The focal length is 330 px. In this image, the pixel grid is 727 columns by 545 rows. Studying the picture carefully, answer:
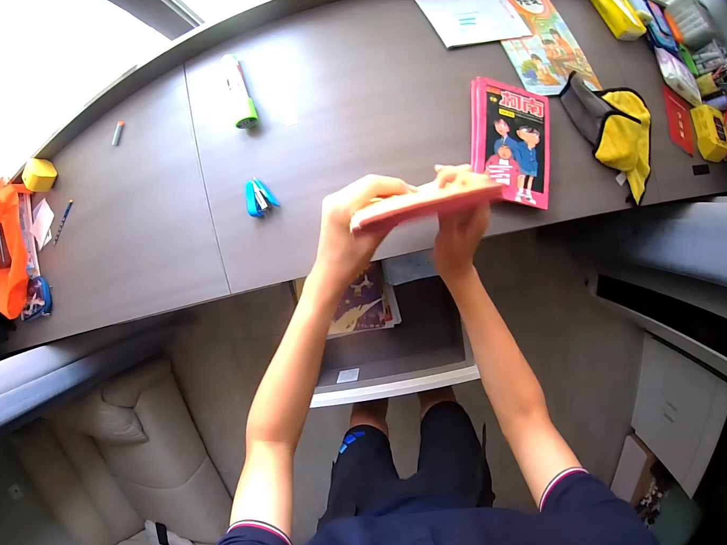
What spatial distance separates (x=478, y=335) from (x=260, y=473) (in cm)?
31.5

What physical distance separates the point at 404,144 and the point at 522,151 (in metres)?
0.20

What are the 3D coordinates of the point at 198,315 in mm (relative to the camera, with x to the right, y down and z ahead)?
(-763, 198, 1385)

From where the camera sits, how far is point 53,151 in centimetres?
51.4

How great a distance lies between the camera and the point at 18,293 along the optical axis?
1.668 ft

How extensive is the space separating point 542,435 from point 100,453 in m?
1.97

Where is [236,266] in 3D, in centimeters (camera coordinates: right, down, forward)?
(-21.4, -1.1, 52.6)

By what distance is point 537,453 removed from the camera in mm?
300

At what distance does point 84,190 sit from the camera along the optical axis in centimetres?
53.3

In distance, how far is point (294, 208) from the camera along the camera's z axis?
20.18 inches

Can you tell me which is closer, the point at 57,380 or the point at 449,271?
the point at 449,271

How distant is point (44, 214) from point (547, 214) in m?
1.16

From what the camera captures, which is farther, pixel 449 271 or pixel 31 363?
pixel 31 363

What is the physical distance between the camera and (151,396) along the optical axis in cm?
118.1

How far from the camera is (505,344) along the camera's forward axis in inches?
15.21

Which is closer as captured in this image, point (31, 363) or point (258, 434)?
point (258, 434)

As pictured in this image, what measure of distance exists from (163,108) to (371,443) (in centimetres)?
87.8

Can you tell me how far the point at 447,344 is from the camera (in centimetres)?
79.6

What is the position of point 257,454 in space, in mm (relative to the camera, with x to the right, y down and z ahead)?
(-124, 223, 341)

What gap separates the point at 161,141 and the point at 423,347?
2.477 ft

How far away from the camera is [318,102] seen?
505mm
